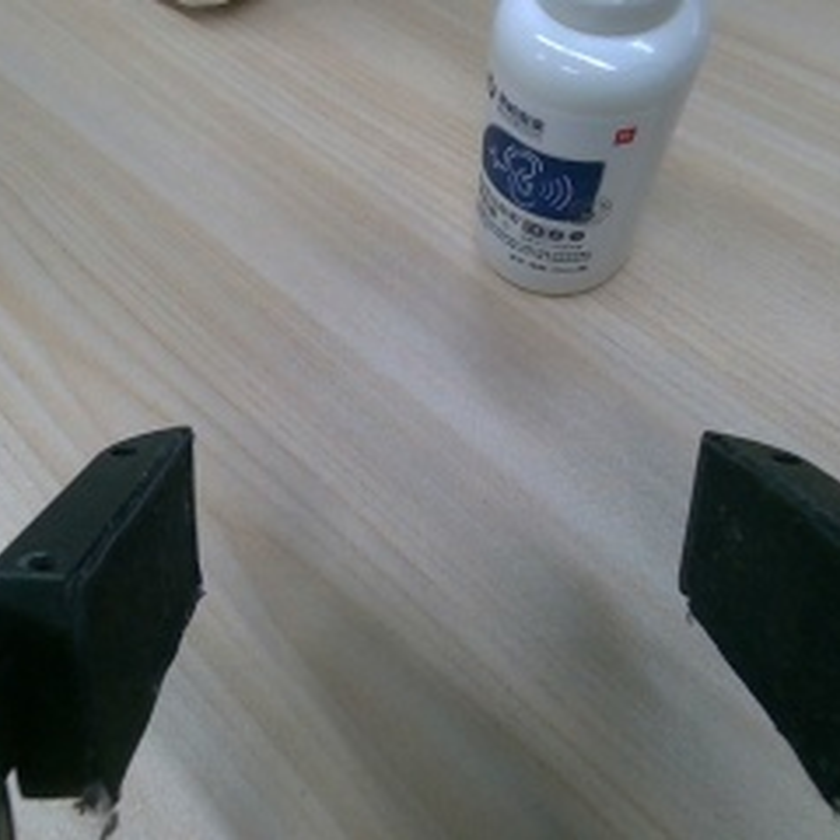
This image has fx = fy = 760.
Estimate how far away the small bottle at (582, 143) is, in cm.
11.5
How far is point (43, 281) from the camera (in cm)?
15.4
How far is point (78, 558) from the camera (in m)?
0.065
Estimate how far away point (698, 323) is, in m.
0.142
